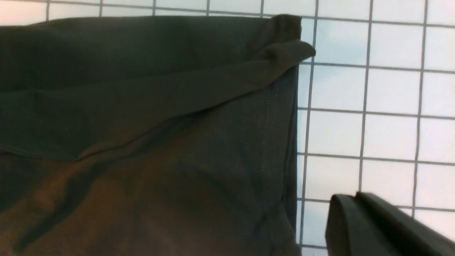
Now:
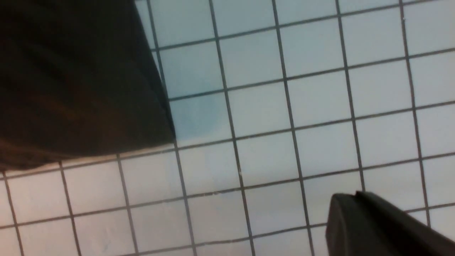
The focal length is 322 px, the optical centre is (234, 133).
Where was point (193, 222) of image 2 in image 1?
out of view
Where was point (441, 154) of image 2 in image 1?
out of view
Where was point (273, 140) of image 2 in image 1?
out of view
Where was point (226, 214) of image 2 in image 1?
out of view
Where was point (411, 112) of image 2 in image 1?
out of view
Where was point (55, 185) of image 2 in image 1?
out of view
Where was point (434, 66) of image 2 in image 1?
out of view
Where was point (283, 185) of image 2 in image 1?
out of view
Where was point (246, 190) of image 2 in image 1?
out of view
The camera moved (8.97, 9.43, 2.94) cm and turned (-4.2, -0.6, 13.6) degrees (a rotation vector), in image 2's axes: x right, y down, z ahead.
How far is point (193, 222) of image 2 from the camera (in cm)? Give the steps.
In image 1: out of view, so can't triangulate
Estimated depth ≈ 26.1 cm
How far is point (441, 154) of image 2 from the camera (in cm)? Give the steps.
In image 1: out of view, so can't triangulate
Estimated depth ≈ 25.2 cm
